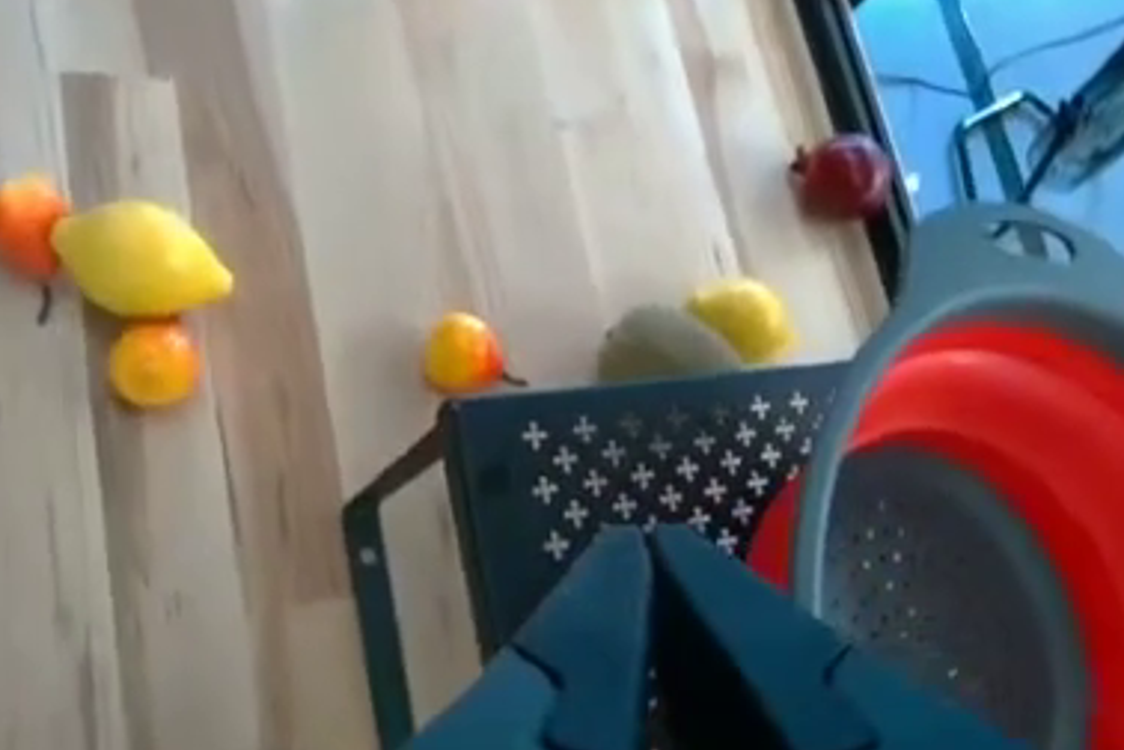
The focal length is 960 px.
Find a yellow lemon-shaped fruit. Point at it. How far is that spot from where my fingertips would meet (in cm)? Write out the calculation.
Where the fingertips would meet: at (668, 558), depth ≈ 10.9 cm
Yellow lemon-shaped fruit: at (738, 305), depth ≈ 45.2 cm
Ahead = object depth - fingertip depth = 45.2 - 10.9 = 34.3 cm
Right of the fingertips ≈ 6.6 cm
Down from the fingertips ≈ -6.1 cm
Distance = √(ahead² + right² + down²) = √(34.3² + 6.6² + (-6.1)²) = 35.5 cm
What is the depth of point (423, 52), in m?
0.46
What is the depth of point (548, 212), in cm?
46.5
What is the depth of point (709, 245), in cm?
50.0
